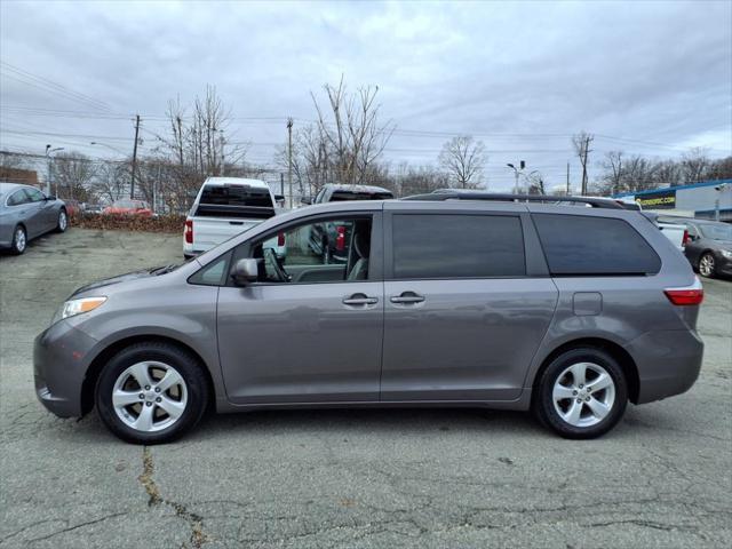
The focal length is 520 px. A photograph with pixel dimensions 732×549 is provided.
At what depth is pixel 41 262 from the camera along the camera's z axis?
11094mm

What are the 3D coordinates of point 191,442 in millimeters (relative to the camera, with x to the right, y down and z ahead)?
(-1250, 1201, 3754)

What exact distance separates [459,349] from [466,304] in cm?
33

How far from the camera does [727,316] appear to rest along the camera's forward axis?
985cm

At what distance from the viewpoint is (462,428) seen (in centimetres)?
416

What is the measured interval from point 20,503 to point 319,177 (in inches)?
913

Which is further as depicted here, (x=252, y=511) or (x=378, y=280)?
(x=378, y=280)

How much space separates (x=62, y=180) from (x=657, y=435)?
22881mm

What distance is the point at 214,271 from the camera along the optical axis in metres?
3.82

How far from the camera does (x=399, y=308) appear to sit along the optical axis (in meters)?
3.77

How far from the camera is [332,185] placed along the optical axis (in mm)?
12328

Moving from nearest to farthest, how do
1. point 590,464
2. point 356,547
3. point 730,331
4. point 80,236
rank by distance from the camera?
point 356,547 < point 590,464 < point 730,331 < point 80,236

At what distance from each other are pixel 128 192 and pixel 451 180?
42.3m

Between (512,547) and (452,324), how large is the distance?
1542 millimetres

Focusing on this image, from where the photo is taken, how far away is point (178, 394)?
3.71 metres

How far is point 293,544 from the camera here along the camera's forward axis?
2.62 m

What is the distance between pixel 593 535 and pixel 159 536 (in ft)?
7.39

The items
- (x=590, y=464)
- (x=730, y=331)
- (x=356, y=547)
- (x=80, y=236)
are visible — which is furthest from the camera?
(x=80, y=236)

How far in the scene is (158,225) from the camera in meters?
16.1

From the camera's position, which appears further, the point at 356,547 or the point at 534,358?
the point at 534,358

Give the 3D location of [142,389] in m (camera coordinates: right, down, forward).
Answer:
(-1.57, 0.81, 3.67)

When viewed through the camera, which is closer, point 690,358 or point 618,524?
point 618,524

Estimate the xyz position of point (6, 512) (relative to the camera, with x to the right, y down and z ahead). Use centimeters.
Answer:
(-194, 128, 282)
